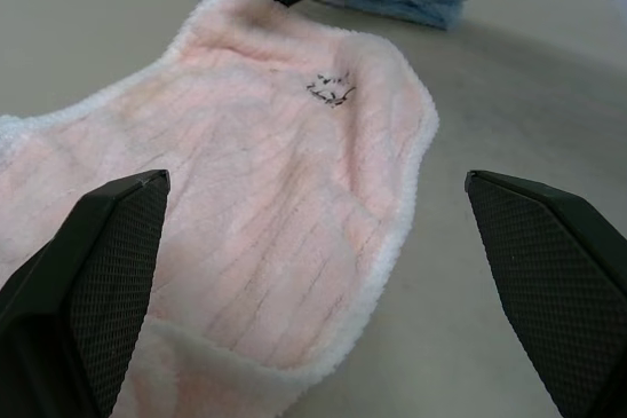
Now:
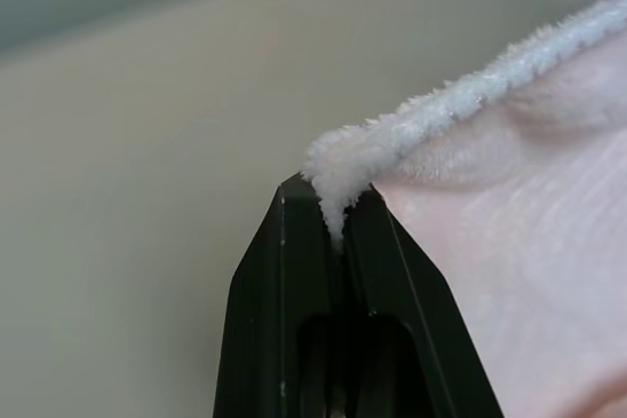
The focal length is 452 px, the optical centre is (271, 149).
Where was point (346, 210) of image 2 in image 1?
on the gripper
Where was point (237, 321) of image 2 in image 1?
on the gripper
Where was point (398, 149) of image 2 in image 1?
moved
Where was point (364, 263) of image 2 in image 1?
on the gripper
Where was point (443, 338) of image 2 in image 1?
on the gripper
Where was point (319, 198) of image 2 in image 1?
on the gripper
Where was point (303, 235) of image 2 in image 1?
on the gripper
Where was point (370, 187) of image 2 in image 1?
on the gripper
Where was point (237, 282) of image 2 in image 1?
on the gripper
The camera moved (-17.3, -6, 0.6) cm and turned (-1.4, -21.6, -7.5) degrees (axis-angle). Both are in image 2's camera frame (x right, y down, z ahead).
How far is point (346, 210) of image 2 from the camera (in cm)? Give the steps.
In image 1: it moves with the camera, so can't triangulate
Estimated depth ≈ 7.5 cm
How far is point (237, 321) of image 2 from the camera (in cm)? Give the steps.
In image 1: it moves with the camera, so can't triangulate
Estimated depth ≈ 6.2 cm
